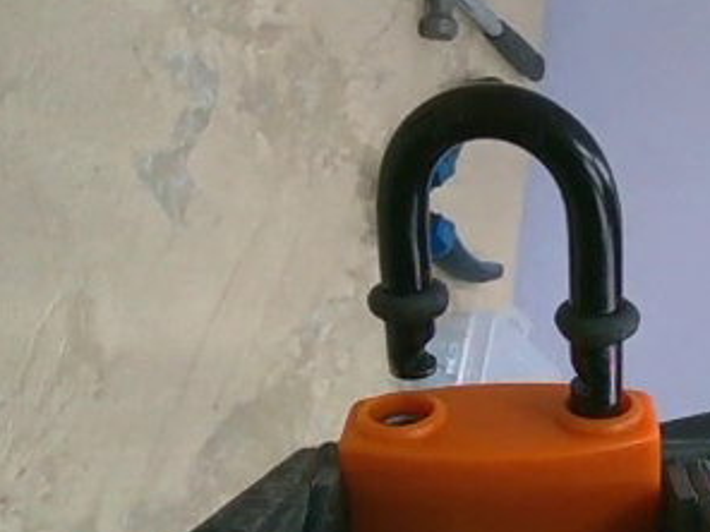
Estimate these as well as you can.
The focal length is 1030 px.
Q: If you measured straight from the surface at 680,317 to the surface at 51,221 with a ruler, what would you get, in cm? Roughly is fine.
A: 45
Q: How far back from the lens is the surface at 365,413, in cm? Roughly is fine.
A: 14
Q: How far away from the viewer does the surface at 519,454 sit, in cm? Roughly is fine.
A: 13
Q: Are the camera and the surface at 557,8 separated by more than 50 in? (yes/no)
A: no
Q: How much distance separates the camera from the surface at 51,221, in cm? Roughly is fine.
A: 32
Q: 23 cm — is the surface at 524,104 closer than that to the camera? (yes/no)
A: yes
